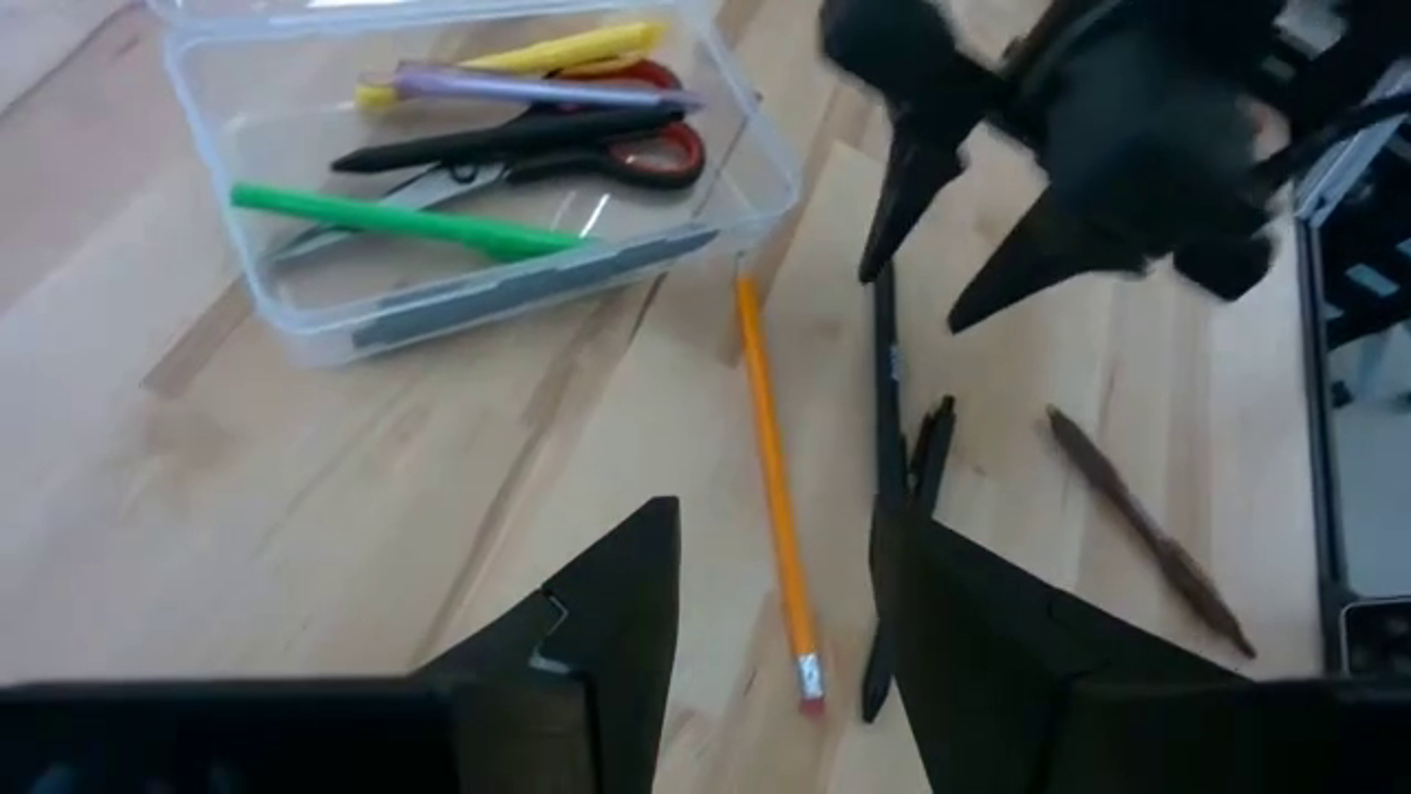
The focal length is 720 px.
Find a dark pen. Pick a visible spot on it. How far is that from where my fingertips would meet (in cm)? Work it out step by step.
Where the fingertips would meet: at (777, 530), depth ≈ 11.0 cm
Dark pen: at (1182, 572), depth ≈ 32.6 cm
Ahead = object depth - fingertip depth = 32.6 - 11.0 = 21.6 cm
Right of the fingertips ≈ 20.7 cm
Down from the fingertips ≈ 5.8 cm
Total distance = √(ahead² + right² + down²) = √(21.6² + 20.7² + 5.8²) = 30.5 cm
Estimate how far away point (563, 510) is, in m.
0.254
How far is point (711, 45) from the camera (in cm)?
36.4
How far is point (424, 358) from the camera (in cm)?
25.9
